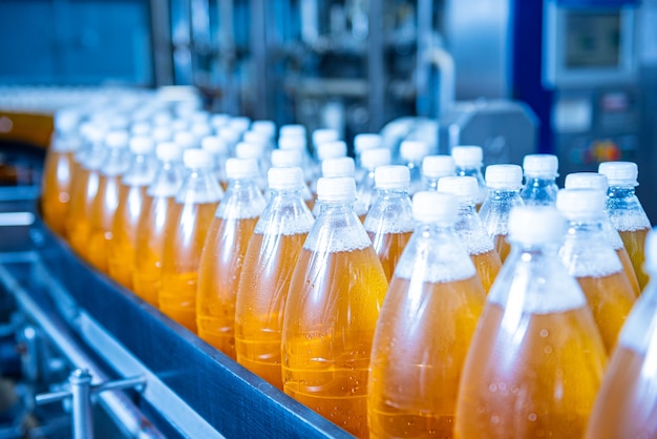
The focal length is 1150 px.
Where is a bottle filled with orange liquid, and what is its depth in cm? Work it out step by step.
Location: (271, 274)
Opposite edges: (252, 371), (290, 169)
Size in the image = √((290 - 252)² + (371 - 169)²) = 206 px
Physical size ≈ 17.4 cm
Depth = focal length · physical size / size in the image = 1150 · 17.4 / 206 = 97.1 cm
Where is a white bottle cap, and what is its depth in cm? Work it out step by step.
Location: (536, 225)
Opposite edges: (509, 223), (565, 227)
Size in the image = √((565 - 509)² + (227 - 223)²) = 56 px
Physical size ≈ 3.5 cm
Depth = focal length · physical size / size in the image = 1150 · 3.5 / 56 = 71.9 cm
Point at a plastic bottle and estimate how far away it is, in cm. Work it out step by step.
Location: (333, 312)
Opposite edges: (329, 419), (339, 178)
Size in the image = √((339 - 329)² + (419 - 178)²) = 241 px
Physical size ≈ 18.9 cm
Depth = focal length · physical size / size in the image = 1150 · 18.9 / 241 = 90.2 cm
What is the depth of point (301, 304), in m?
0.907
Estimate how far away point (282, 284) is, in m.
0.962
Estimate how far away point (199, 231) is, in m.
1.140
